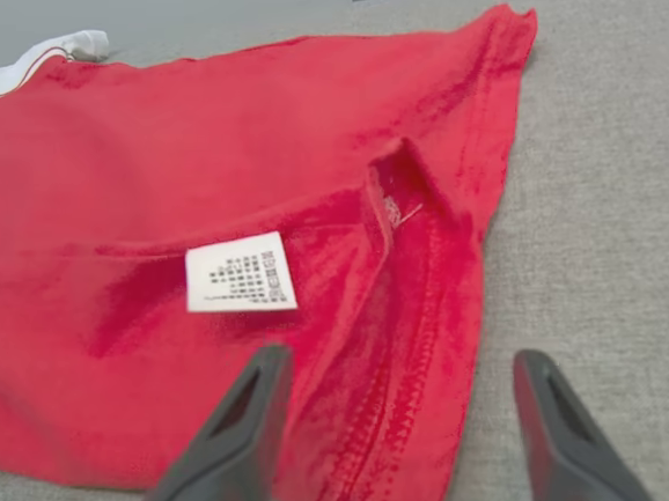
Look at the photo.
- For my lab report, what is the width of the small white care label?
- approximately 2.9 cm
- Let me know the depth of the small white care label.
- approximately 15.5 cm
